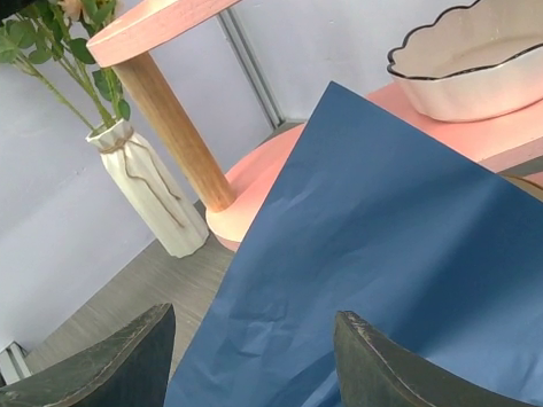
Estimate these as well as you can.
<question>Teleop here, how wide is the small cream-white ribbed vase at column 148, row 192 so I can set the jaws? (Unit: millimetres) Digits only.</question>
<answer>77</answer>
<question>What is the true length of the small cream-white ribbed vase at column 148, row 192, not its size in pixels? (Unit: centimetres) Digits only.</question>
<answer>23.5</answer>
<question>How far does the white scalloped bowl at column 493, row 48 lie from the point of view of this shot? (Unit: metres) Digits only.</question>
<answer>0.374</answer>
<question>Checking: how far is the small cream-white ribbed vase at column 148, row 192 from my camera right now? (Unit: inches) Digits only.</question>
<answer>26.9</answer>
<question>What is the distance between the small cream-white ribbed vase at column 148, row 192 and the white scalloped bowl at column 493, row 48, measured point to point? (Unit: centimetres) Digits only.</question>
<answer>48.4</answer>
